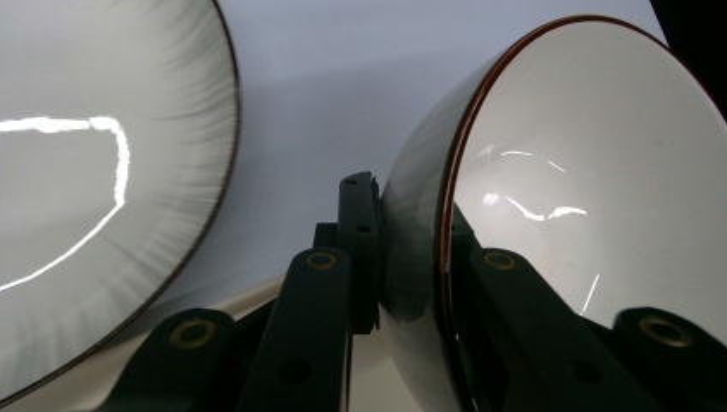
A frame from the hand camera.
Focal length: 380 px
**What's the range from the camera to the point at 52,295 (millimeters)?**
113 mm.

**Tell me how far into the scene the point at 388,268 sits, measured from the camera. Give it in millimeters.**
85 mm.

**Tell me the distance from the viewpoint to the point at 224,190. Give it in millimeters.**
117 mm.

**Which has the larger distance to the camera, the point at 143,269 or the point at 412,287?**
The point at 143,269.

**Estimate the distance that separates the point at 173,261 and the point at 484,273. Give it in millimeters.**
97 mm.

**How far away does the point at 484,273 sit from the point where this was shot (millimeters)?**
65 mm.

